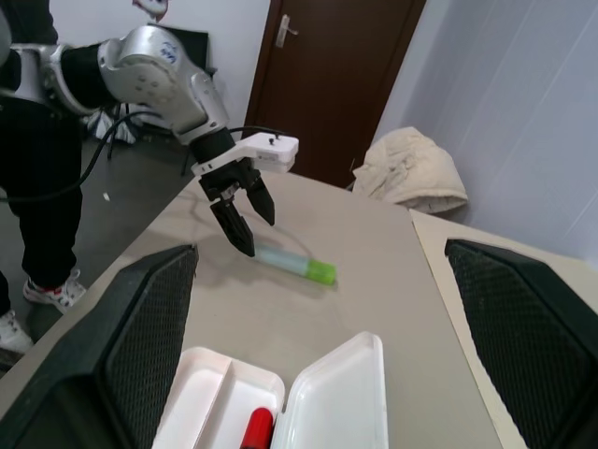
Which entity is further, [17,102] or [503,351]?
[17,102]

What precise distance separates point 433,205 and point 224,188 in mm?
821

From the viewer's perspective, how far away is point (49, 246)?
36.91 inches

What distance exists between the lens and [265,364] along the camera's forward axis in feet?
1.06

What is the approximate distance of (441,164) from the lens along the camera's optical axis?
1021 mm

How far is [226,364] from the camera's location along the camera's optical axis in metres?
0.29

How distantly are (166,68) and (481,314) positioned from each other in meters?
0.33

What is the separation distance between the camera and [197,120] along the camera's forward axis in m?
0.36

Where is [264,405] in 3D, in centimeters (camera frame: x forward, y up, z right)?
(27.7, -13.8, -2.1)

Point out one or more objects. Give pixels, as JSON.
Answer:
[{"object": "person", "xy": [36, 186]}]

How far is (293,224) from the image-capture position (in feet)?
1.80

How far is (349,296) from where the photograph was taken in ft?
1.42

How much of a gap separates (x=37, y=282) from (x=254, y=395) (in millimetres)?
973

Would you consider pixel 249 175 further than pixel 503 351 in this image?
Yes

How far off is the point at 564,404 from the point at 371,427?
6.17 inches

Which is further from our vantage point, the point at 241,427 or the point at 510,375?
the point at 241,427

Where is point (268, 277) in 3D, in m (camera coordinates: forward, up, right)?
(0.425, -0.063, -0.027)

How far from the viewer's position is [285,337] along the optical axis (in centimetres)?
35.4
